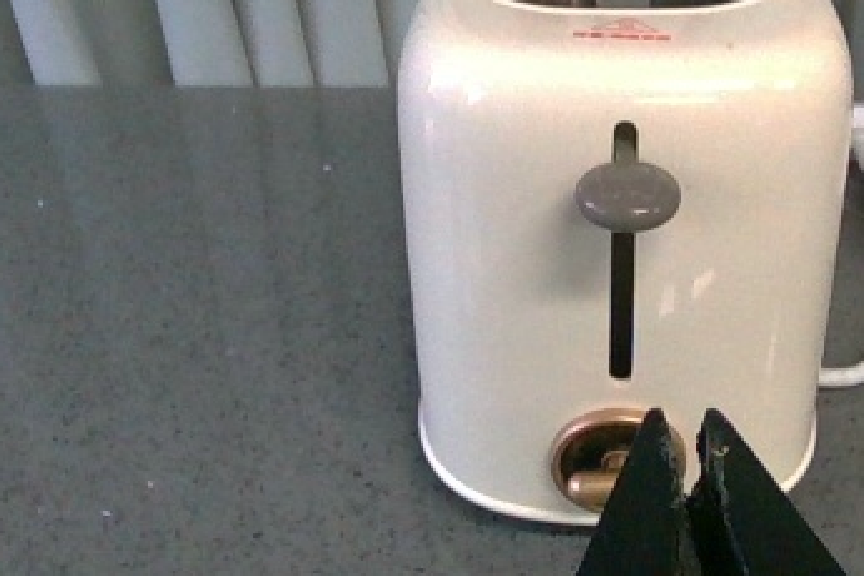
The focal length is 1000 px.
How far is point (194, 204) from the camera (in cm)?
51.3
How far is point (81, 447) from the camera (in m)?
0.359
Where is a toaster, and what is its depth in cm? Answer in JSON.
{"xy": [627, 156], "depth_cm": 24.6}
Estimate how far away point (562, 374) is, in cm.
28.0
